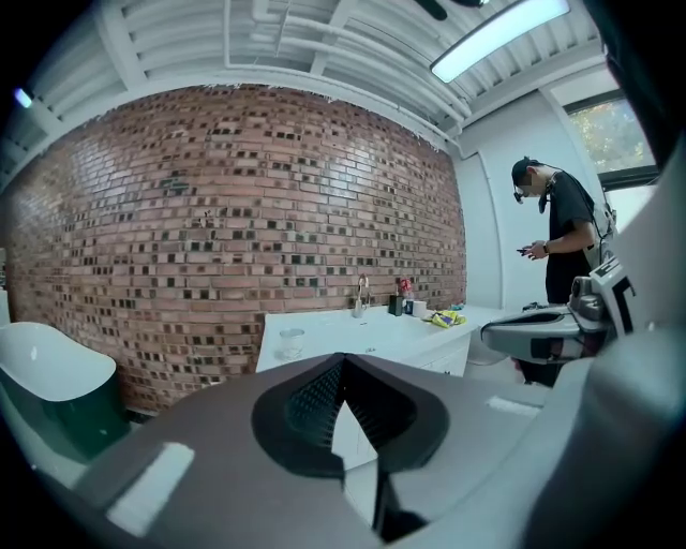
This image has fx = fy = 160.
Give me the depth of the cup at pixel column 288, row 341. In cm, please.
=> 43.0 cm
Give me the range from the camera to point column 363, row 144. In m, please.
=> 1.014 m
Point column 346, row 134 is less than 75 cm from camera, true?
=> no
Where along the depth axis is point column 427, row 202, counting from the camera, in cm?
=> 124.7 cm
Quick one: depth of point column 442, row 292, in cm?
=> 130.5 cm
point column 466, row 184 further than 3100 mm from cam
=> no
